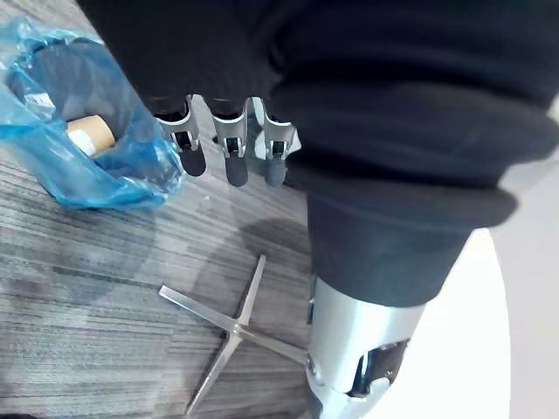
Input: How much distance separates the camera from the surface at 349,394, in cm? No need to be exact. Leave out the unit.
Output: 10
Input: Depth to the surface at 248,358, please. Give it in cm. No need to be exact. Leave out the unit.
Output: 77
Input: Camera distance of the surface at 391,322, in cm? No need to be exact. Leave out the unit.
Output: 8
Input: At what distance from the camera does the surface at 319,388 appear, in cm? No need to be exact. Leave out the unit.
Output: 10
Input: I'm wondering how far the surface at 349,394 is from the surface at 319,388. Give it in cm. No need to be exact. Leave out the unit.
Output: 1
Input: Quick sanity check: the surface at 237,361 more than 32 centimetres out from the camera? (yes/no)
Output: Yes
